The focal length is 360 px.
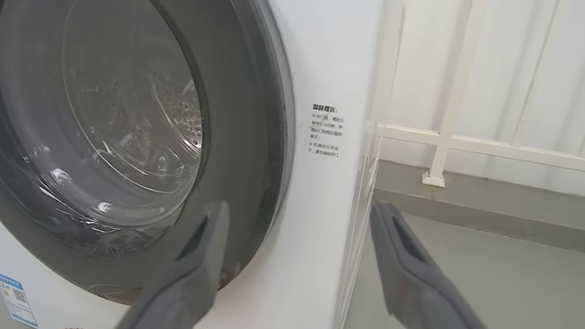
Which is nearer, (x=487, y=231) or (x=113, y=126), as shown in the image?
(x=113, y=126)

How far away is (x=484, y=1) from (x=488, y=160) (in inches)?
19.47

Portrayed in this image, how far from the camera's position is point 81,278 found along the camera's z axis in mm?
451

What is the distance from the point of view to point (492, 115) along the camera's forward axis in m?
1.098

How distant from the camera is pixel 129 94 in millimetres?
421

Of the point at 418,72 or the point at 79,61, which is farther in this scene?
the point at 418,72

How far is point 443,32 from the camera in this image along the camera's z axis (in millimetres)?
1066

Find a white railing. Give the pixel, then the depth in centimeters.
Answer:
(553,154), 104.6 centimeters

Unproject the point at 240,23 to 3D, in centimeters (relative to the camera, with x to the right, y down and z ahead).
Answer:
(-3.9, -10.6, 27.7)

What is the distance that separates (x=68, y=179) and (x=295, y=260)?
321 mm

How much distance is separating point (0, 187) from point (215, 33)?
1.213 feet

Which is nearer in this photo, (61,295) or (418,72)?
(61,295)

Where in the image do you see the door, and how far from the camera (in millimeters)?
[105, 103], 442 millimeters

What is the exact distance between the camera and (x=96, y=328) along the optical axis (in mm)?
532

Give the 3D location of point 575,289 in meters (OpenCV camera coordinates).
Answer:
(0.686, 0.303, 0.847)

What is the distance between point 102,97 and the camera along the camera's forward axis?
0.440m

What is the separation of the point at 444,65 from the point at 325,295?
934 millimetres

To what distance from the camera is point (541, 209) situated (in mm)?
1059

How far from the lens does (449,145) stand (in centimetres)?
112.5
